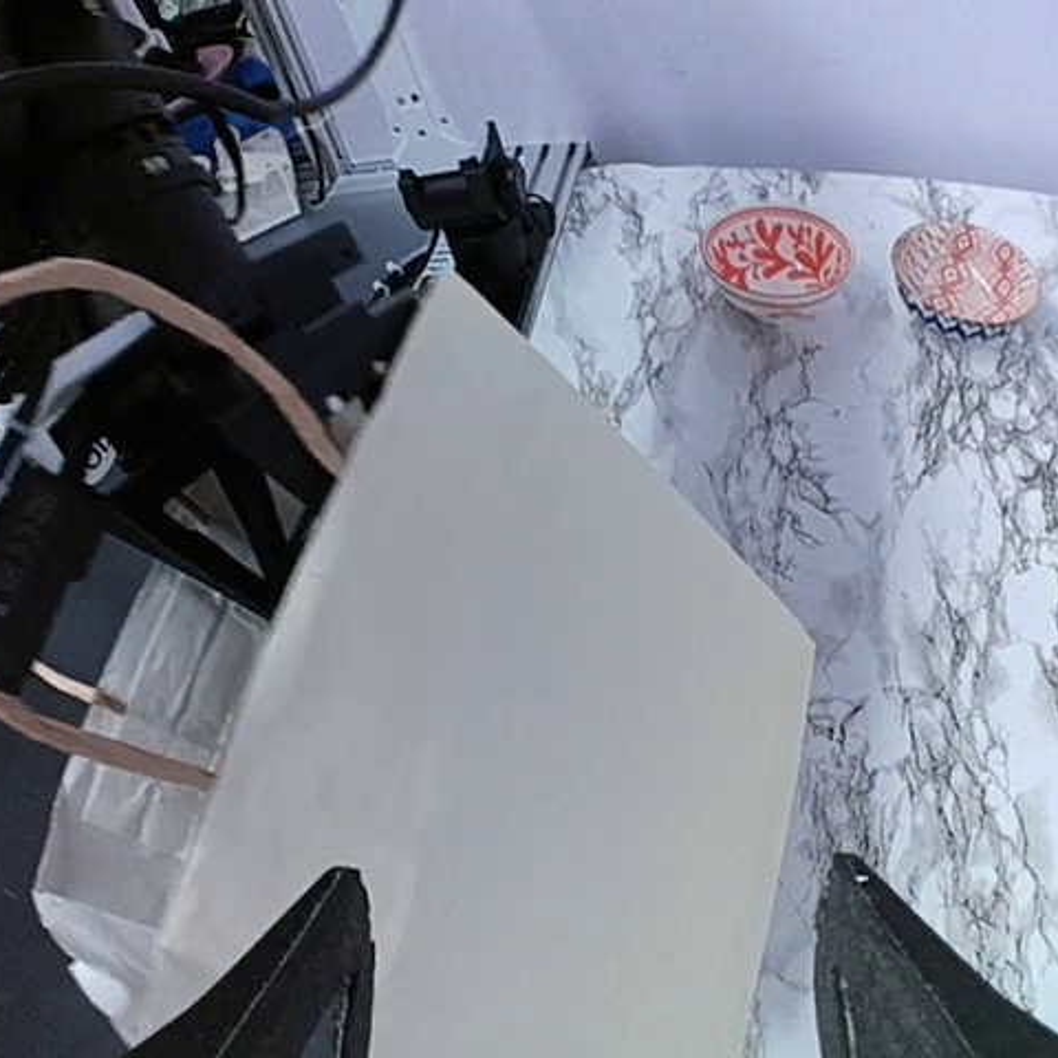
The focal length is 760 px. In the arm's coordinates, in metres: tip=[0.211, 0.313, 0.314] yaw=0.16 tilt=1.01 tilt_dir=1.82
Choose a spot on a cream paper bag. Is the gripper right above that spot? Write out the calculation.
Cream paper bag: pixel (483, 600)
Where the gripper would land: (670, 934)
Offset right in the picture ≈ -0.032 m
Offset up in the picture ≈ 0.074 m
Picture right, in the arm's axes = (cos(yaw), sin(yaw)) = (cos(0.16), sin(0.16)) = (0.987, 0.159)
Picture up, in the arm's axes = (-sin(yaw), cos(yaw)) = (-0.159, 0.987)
Move = offset right × picture right + offset up × picture up = -0.032 × (0.987, 0.159) + 0.074 × (-0.159, 0.987) = (-0.043, 0.068) m
Goal = tip + move = (0.211, 0.313) + (-0.043, 0.068) = (0.168, 0.381) m
Length of the move = √((-0.043)² + 0.068²) = 0.080 m
Lined up (within 0.02 m)? 0.080 ≥ 0.02, so no
